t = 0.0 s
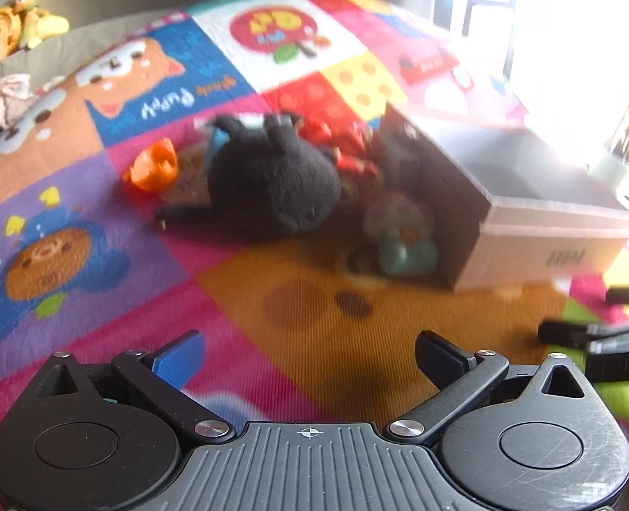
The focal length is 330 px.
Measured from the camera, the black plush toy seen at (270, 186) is 19 centimetres away.
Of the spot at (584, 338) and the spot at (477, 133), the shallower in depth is the spot at (584, 338).
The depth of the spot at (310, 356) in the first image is 16 centimetres.
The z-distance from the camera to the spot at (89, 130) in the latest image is 27 centimetres.
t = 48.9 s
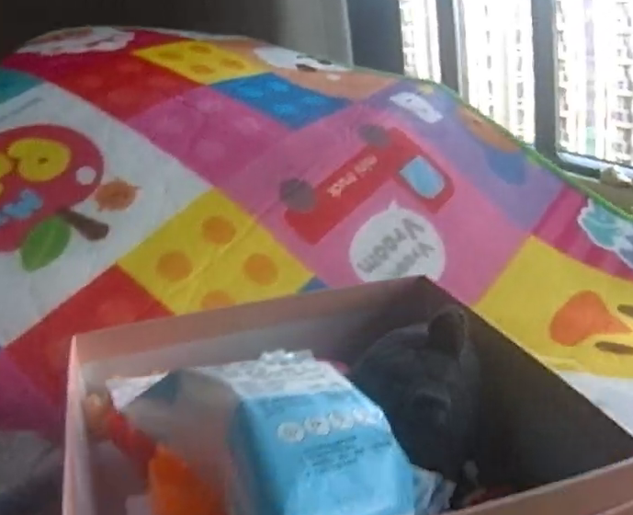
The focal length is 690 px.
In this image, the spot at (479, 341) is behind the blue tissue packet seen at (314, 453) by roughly 10 centimetres.
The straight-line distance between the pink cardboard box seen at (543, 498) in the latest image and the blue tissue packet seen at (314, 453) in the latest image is 8 centimetres.
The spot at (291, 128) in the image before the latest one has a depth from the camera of 18 centimetres.
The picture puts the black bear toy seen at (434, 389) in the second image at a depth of 26 centimetres.
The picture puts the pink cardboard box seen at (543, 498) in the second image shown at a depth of 20 centimetres.
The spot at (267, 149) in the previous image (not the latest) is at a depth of 18 centimetres.
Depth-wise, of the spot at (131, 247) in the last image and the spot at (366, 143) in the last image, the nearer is the spot at (131, 247) in the last image.
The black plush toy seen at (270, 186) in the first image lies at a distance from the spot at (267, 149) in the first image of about 2 centimetres.
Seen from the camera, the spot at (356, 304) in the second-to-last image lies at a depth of 19 centimetres.
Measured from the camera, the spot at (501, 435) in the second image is 29 centimetres away.
